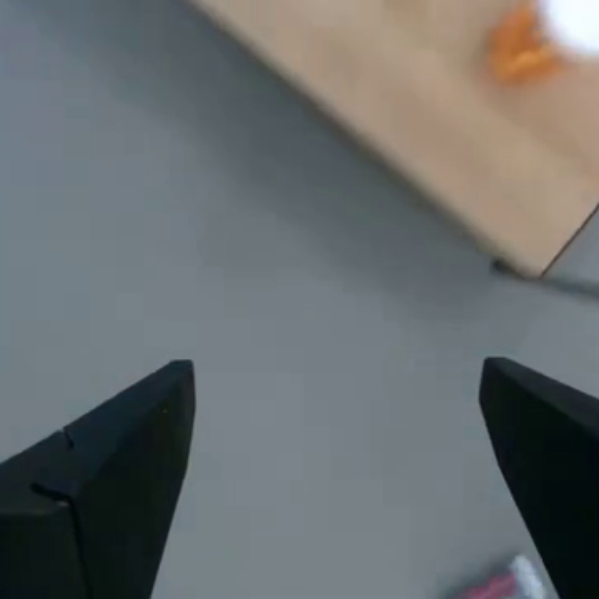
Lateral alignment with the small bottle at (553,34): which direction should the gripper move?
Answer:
right
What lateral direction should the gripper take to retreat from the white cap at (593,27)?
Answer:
left
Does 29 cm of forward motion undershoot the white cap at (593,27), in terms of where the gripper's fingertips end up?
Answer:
No.
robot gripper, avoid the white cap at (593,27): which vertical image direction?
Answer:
down
